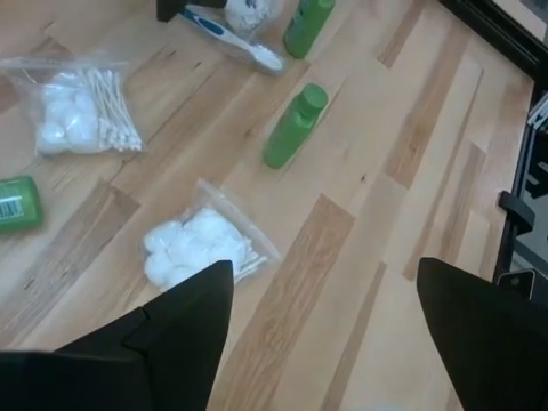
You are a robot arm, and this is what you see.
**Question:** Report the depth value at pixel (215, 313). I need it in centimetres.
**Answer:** 8.9

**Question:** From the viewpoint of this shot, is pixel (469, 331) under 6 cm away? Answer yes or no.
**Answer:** no

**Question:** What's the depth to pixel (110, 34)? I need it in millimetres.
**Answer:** 377

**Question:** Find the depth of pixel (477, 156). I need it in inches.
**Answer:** 19.6

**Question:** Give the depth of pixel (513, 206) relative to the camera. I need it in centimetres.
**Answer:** 47.6

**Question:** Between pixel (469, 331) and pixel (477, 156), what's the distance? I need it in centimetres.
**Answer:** 49.3

